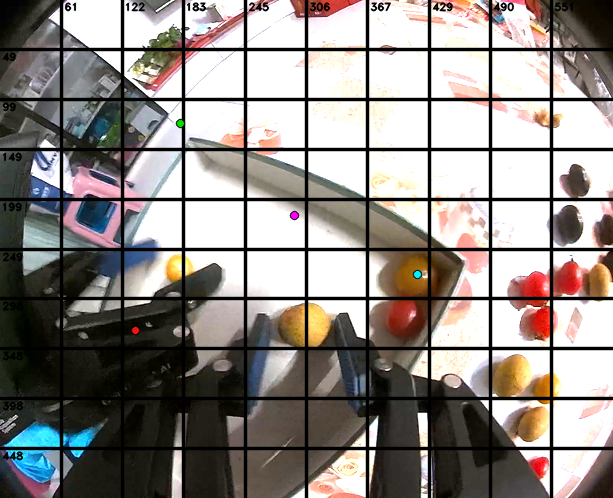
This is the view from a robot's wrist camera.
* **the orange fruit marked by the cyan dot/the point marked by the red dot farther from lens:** orange fruit marked by the cyan dot
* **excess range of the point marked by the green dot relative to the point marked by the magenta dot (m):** 1.008
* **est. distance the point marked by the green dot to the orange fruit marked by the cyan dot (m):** 1.600
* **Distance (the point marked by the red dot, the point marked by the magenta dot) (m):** 0.115
